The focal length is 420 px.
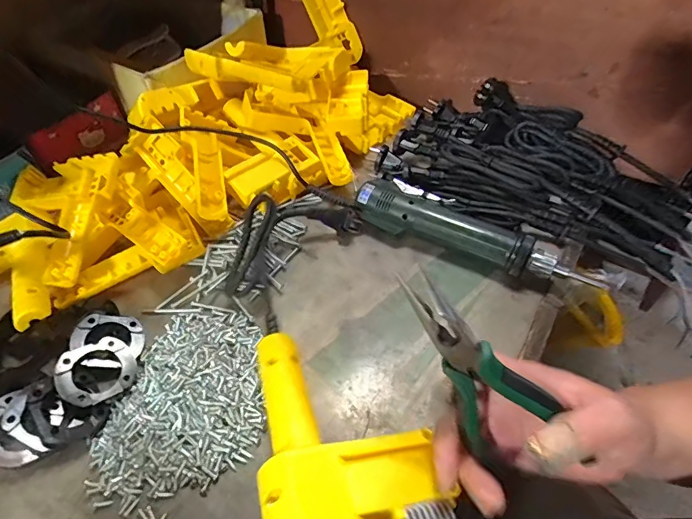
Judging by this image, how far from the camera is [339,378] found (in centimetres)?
35.9

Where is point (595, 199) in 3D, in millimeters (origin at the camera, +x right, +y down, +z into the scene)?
(287, -69, 505)

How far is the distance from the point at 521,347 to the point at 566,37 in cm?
37.6

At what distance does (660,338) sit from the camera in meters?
1.475

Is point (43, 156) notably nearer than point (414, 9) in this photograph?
Yes

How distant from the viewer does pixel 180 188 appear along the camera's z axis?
475mm

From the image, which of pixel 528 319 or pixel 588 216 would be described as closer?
pixel 528 319

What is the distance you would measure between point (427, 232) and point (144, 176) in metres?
0.333

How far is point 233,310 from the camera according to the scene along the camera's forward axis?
0.402 metres

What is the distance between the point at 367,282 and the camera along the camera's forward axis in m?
0.430

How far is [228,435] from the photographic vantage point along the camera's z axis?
0.321 meters

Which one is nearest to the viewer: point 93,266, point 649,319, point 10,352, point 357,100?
point 10,352

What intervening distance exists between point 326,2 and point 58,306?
558 mm

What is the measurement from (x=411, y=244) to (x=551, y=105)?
0.929ft

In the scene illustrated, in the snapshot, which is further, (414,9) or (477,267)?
(414,9)

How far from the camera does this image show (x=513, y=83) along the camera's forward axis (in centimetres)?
55.6

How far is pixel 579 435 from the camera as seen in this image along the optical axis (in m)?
0.221

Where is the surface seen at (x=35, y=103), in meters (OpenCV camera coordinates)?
(-0.493, -0.248, 0.649)

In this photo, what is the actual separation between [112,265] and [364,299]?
0.265 metres

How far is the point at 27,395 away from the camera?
31.5cm

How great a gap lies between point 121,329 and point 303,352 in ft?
0.551

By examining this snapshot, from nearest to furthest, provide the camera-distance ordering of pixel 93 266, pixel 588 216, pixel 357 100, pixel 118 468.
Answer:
pixel 118 468
pixel 93 266
pixel 588 216
pixel 357 100

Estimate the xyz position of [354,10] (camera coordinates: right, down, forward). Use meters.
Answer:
(0.011, -0.381, 0.649)
